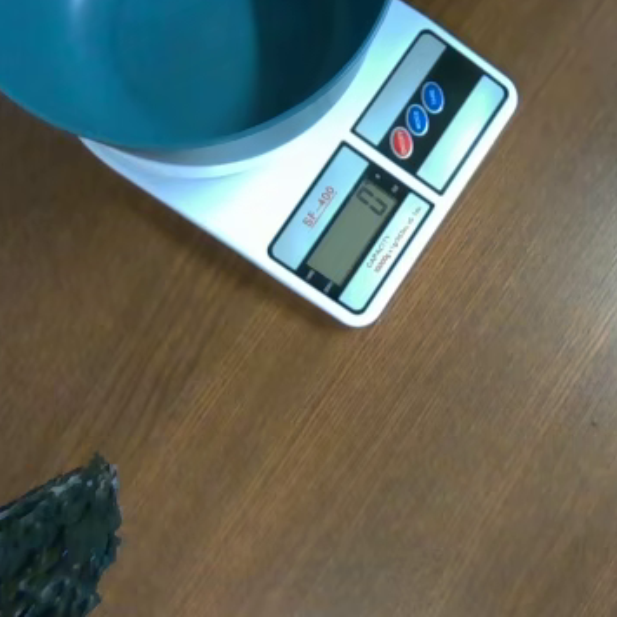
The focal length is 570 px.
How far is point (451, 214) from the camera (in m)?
0.300
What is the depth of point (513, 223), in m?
0.302
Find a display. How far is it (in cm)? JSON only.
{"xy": [371, 207], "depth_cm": 28.0}
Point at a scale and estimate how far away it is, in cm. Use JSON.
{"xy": [327, 211], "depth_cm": 27.7}
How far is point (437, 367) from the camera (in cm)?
29.1
